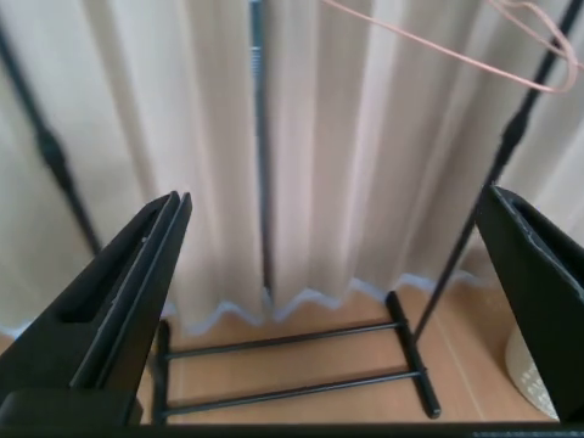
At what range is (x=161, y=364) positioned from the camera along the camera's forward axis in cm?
119.1

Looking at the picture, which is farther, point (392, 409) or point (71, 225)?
point (392, 409)

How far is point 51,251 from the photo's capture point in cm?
102.5

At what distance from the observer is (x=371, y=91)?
81.8 cm

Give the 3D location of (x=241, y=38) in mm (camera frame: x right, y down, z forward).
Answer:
(-85, -303, 669)

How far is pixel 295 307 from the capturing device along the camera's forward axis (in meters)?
1.376

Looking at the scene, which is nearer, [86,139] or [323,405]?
[86,139]

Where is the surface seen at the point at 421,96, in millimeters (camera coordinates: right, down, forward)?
(283, -268, 865)

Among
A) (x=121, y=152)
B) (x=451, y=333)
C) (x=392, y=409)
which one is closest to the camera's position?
(x=121, y=152)

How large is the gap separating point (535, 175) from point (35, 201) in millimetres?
1267

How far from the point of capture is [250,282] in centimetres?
118.3

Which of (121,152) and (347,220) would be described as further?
(347,220)

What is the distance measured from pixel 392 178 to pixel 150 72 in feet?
2.103

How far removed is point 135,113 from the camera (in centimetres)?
74.6

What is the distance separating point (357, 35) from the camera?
0.721 metres

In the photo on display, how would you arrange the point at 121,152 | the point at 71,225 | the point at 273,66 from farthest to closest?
the point at 71,225 > the point at 121,152 > the point at 273,66

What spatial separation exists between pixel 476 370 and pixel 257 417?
685 millimetres

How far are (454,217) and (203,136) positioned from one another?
766 millimetres

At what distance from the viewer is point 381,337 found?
1297mm

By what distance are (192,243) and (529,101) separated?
818mm

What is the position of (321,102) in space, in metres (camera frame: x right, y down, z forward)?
(0.063, -0.248, 0.849)

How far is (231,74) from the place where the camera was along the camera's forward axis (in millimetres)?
726

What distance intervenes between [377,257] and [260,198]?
1.686ft
